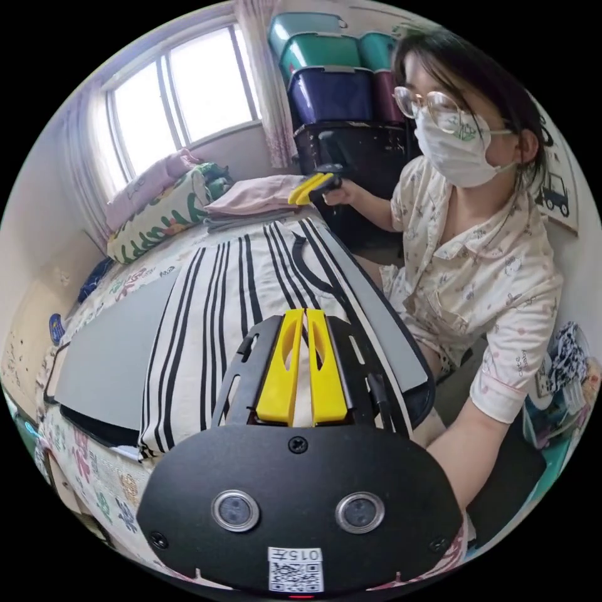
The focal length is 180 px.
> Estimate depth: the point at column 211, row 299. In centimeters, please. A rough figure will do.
Looks like 44 centimeters.
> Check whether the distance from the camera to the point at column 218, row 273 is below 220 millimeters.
no
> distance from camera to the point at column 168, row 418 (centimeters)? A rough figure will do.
I'd say 25 centimeters.
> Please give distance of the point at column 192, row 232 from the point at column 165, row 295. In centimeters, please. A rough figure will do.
I'd say 76 centimeters.
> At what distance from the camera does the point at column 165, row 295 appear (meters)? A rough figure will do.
It's roughly 0.52 meters from the lens.
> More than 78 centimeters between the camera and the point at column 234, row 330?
no
